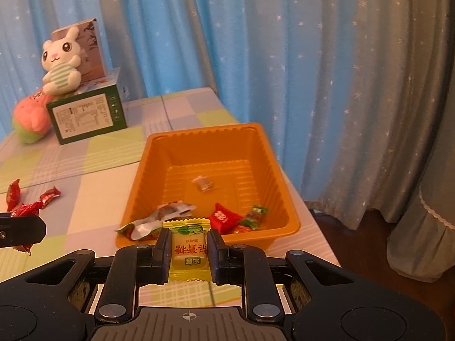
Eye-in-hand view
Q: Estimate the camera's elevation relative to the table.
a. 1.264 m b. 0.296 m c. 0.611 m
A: b
